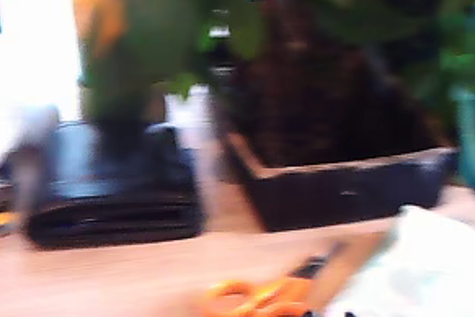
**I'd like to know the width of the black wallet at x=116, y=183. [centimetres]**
It measures about 8.8 centimetres.

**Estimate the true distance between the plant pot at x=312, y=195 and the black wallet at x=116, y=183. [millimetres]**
~110 millimetres

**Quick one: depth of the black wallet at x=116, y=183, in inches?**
It's 16.4 inches away.

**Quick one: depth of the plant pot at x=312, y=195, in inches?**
16.4 inches from the camera.

